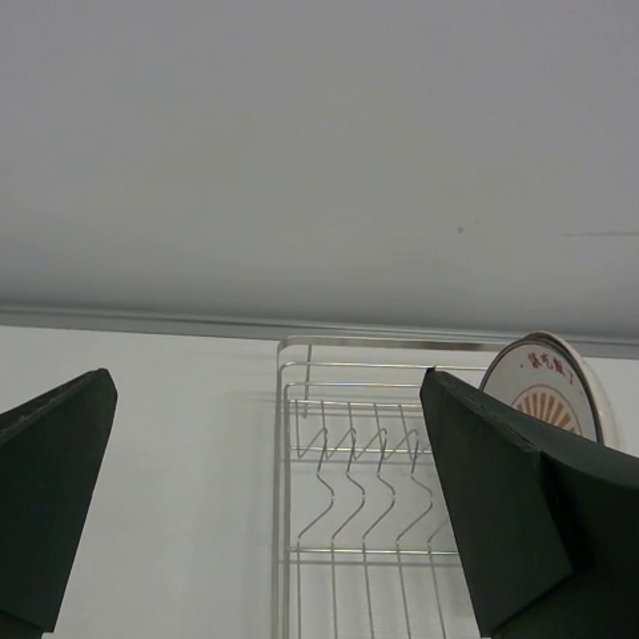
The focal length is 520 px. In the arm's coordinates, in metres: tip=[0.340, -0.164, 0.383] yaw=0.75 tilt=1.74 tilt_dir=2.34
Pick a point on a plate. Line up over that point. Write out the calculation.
Plate: pixel (539, 376)
Going straight down, the gripper lands: below the picture
Gap right in the picture ≈ 0.250 m
Gap up in the picture ≈ 0.215 m
Picture right, in the arm's axes = (cos(yaw), sin(yaw)) = (cos(0.75), sin(0.75)) = (0.732, 0.682)
Picture up, in the arm's axes = (-sin(yaw), cos(yaw)) = (-0.682, 0.732)
Move = gap right × picture right + gap up × picture up = 0.250 × (0.732, 0.682) + 0.215 × (-0.682, 0.732) = (0.036, 0.328) m
Target = tip + move = (0.340, -0.164) + (0.036, 0.328) = (0.376, 0.164) m
Distance to move = √(0.036² + 0.328²) = 0.330 m
Lined up before moving (within 0.02 m)? 0.330 ≥ 0.02, so no
